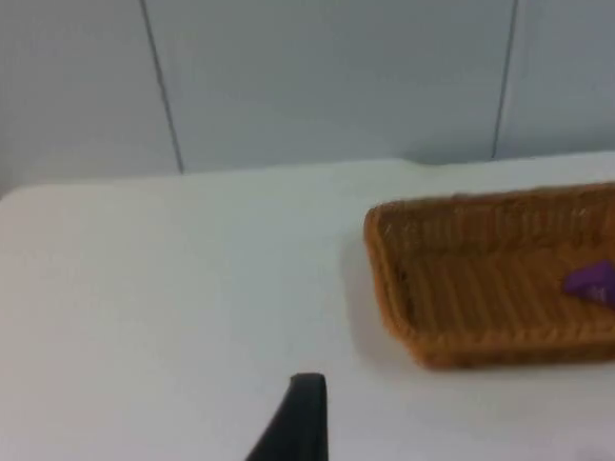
If you measured straight from point (454,322) to point (455,385) with a ruler, what would you get? 6.5 centimeters.
Tell me the distance between the camera and point (233,399). 53.9 centimeters.
Q: distance between point (447,6) and point (455,433)? 46.5 centimeters.
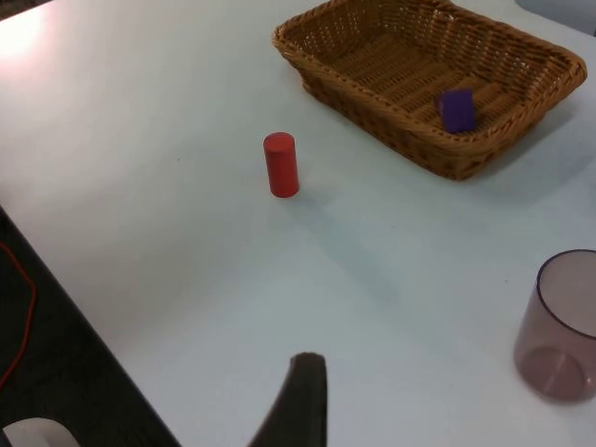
If you measured straight from point (170,217) to point (267,8) with a ruler, what would you get? 41.7 centimeters.
Tell me the distance between the camera and point (267,8). 83.7 centimeters.
Q: distance between point (192,183) and point (467,145)? 26.9 centimeters.
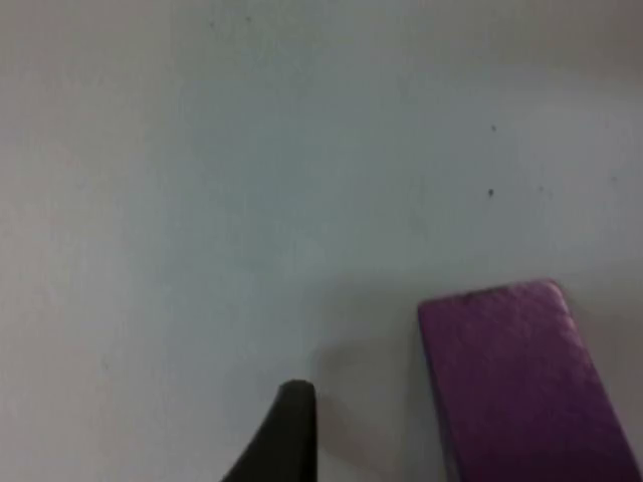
If you measured straight from point (68,202) to point (48,212) with a ruler, what would you get? 0.5 centimeters.
Tell me the distance between the camera and point (223,263). 13.0 centimeters.
Q: distance between point (302,58) and point (331,56)? 0.6 centimeters.
